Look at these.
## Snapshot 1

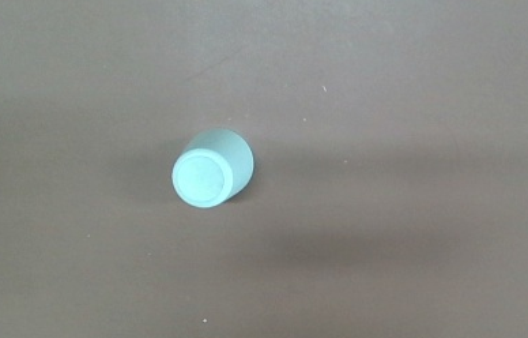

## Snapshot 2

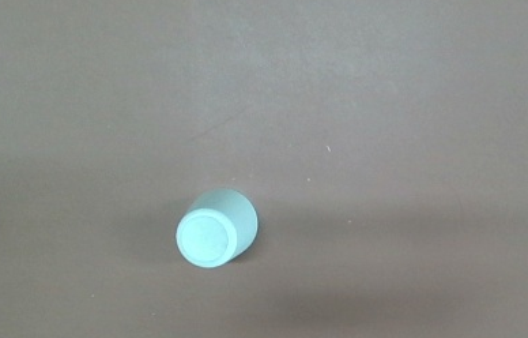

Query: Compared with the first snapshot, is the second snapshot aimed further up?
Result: yes
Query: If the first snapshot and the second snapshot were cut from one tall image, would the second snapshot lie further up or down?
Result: up
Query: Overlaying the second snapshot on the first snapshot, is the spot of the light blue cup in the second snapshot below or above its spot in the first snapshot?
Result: below
